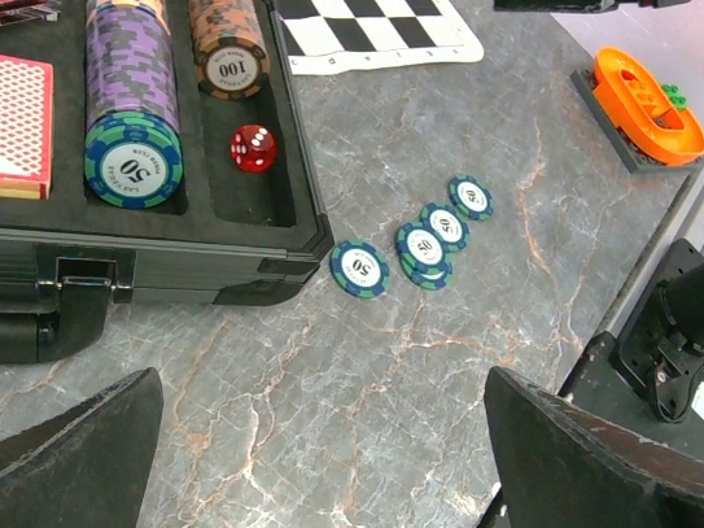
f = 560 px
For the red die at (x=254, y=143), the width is 0.024 m.
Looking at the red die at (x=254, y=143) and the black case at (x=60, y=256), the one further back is the red die.
